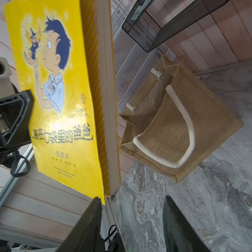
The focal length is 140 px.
Prompt: Pick whichever of the tan canvas bag at (179, 130) and the yellow cartoon-cover book at (57, 98) is closer to the fingertips.
Response: The yellow cartoon-cover book.

